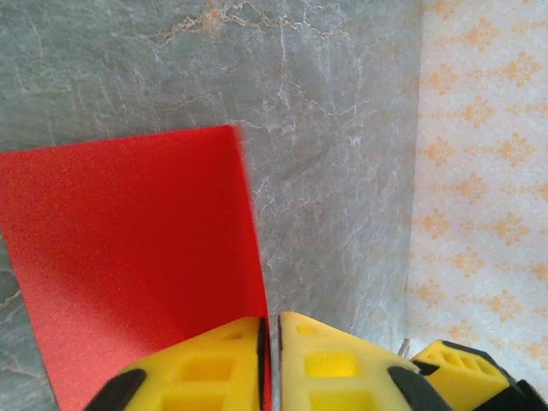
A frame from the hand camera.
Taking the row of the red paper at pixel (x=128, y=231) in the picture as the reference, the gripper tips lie below it.
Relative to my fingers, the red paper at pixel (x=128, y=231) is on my left.
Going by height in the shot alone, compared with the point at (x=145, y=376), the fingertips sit higher.
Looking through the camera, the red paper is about 0.113 metres away.
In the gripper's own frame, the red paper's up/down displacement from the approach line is 0.015 metres up.
